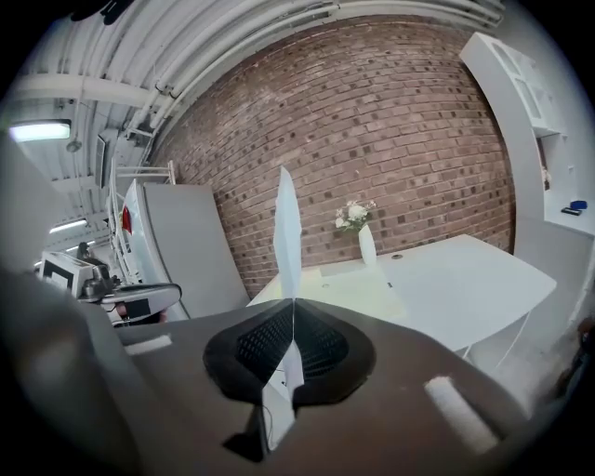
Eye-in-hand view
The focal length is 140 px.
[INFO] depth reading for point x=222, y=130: 88.7 cm
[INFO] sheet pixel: x=286, y=232
